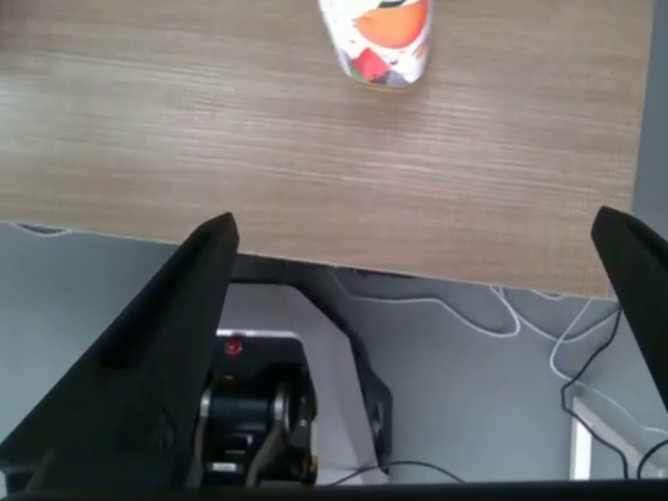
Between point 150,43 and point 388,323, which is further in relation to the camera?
point 388,323

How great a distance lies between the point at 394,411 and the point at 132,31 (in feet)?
2.763

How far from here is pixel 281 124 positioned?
0.342 m

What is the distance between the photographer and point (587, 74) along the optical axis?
308mm

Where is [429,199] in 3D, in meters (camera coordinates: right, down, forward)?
(0.069, -0.036, 0.322)

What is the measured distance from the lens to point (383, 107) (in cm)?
33.0

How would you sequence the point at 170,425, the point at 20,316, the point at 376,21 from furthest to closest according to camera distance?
the point at 20,316
the point at 376,21
the point at 170,425

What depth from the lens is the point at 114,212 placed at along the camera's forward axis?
1.182 ft

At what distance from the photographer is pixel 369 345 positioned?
99.1 cm

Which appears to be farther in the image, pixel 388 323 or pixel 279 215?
pixel 388 323

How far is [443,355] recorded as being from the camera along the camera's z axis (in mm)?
961

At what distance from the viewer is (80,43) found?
0.372 m

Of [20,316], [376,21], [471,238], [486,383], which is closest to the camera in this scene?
[376,21]

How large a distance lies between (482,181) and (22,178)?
1.149 ft

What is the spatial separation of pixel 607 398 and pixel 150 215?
0.937m

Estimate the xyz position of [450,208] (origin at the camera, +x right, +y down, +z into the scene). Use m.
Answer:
(0.083, -0.030, 0.320)

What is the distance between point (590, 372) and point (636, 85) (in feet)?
2.507

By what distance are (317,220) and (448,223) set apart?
0.094 metres

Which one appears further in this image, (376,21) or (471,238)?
(471,238)

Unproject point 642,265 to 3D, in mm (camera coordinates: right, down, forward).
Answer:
(66, 3, 91)

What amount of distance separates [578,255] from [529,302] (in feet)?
2.271

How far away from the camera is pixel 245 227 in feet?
1.127

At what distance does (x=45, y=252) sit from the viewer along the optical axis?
1164 millimetres
